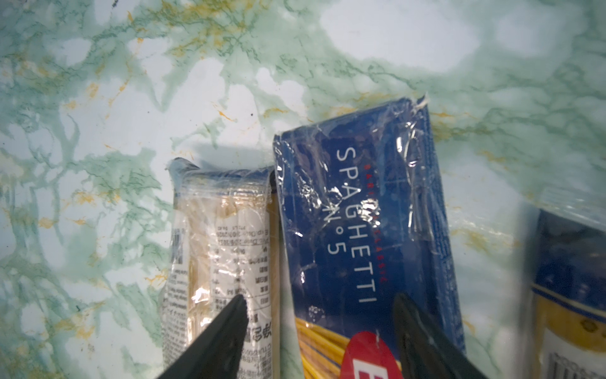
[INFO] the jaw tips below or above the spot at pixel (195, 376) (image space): Above.
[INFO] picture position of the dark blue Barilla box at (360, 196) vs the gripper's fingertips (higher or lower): Higher.
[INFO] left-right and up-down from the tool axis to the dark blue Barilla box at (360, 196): 2.0 cm to the right, then 4.1 cm up.
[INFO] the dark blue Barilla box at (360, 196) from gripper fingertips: 4.9 cm.
